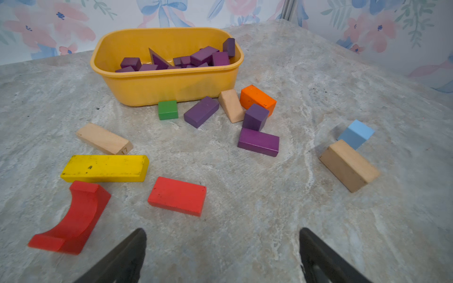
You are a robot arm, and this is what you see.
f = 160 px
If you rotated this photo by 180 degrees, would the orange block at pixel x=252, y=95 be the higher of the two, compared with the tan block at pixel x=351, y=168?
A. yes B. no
B. no
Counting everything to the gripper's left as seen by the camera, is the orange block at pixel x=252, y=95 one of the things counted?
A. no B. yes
A. no
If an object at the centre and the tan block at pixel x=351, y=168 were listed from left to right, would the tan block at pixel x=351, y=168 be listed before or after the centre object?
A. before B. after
B. after
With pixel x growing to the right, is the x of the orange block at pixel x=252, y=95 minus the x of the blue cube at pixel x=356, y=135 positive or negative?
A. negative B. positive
A. negative
